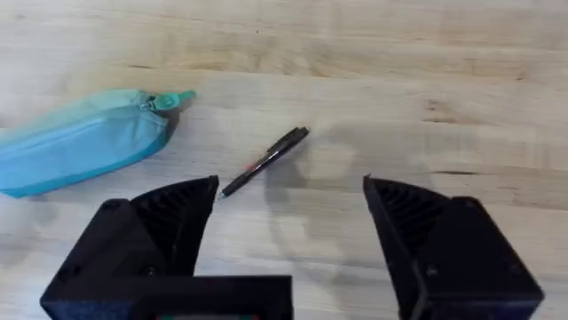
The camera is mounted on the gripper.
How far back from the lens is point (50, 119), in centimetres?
33.7 centimetres

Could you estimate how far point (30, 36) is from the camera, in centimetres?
42.3 centimetres

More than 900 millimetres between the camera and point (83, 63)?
No

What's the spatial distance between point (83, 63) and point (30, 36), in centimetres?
8.2 centimetres

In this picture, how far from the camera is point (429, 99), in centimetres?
38.3 centimetres

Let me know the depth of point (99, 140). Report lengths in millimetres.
339 millimetres

